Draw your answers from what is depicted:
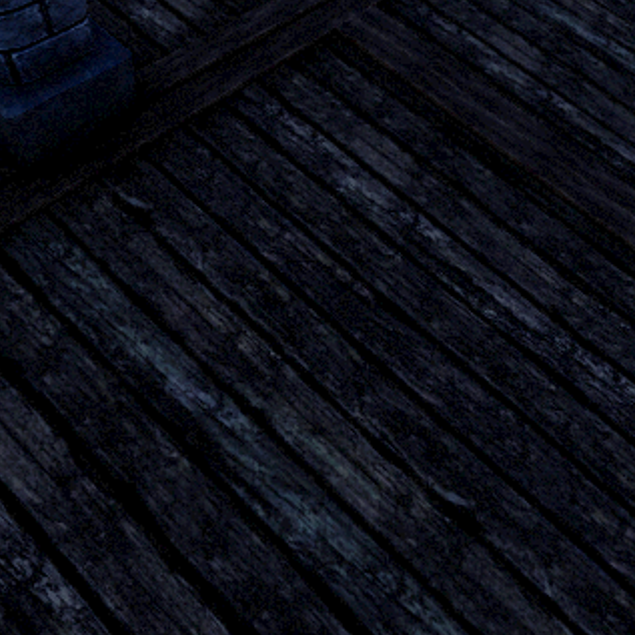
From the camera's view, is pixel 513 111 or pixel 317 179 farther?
pixel 513 111

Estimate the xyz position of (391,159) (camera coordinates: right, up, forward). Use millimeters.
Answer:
(345, 734, 2848)

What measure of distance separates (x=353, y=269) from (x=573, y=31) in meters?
2.17

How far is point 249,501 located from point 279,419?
0.28 m

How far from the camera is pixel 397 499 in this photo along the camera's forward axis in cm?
220

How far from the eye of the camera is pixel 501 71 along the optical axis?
3.22m

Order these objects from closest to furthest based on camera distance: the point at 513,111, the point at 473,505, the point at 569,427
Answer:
the point at 473,505 → the point at 569,427 → the point at 513,111

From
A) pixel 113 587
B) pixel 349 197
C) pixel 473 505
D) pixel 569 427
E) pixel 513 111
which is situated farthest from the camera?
pixel 513 111

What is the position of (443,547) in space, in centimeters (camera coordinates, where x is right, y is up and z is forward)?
(41, -72, 216)

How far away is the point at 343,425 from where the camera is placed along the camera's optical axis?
2.29 metres

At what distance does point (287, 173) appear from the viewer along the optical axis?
8.97ft

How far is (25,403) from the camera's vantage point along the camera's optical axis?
2.18 m

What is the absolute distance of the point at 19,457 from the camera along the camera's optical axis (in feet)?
6.94

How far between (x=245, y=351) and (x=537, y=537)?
1173 mm

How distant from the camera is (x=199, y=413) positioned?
2.24 m

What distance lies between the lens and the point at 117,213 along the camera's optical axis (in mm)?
2535

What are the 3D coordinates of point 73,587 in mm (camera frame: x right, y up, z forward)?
(-688, -752, 1988)

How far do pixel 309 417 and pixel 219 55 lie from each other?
1761mm

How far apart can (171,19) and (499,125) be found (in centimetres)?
170

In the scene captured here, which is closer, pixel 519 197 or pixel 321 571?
pixel 321 571

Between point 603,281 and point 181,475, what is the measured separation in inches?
73.8

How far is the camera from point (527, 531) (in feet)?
7.27

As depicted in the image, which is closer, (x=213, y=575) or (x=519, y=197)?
(x=213, y=575)
